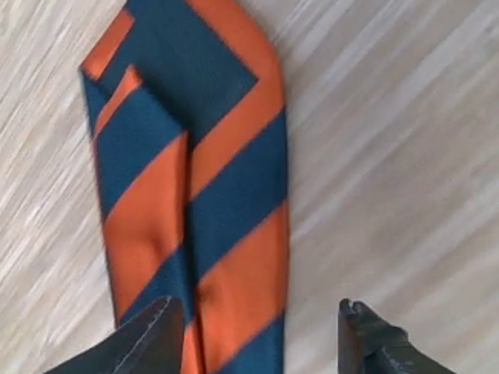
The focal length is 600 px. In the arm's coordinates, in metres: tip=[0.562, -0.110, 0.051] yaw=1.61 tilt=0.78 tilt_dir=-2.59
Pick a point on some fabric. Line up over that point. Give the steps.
Fabric: at (183, 85)
Where the gripper would land: (300, 281)
Offset right in the picture ≈ -0.035 m
Offset up in the picture ≈ 0.055 m
Picture right, in the arm's axes = (cos(yaw), sin(yaw)) = (cos(1.61), sin(1.61)) = (-0.039, 0.999)
Picture up, in the arm's axes = (-sin(yaw), cos(yaw)) = (-0.999, -0.039)
Move = offset right · picture right + offset up · picture up = -0.035 · (-0.039, 0.999) + 0.055 · (-0.999, -0.039) = (-0.054, -0.037) m
New position = tip + move = (0.562, -0.110) + (-0.054, -0.037) = (0.508, -0.147) m
Length of the move = √((-0.054)² + (-0.037)²) = 0.065 m
Lined up already (within 0.02 m)? 0.065 ≥ 0.02, so no
